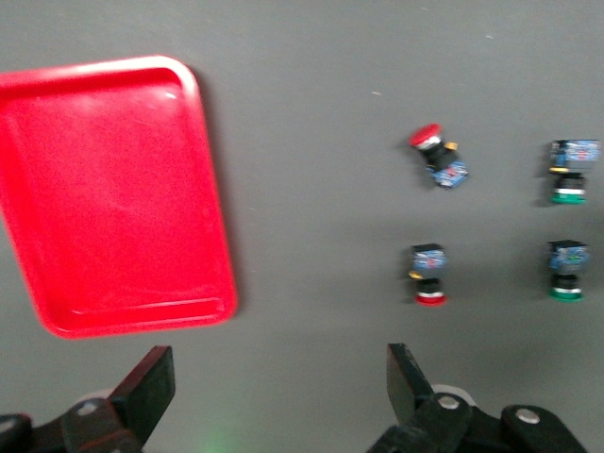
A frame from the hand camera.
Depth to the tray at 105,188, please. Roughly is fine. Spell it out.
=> eighteen inches
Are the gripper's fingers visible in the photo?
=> Yes, they are.
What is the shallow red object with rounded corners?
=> It is an empty plastic tray.
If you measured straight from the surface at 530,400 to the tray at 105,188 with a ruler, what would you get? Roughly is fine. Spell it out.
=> twenty-seven inches
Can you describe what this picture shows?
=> A view from above of a gray surface with a red tray on the left, four small components with colored ends on the right, and dark gripper fingers along the bottom edge.
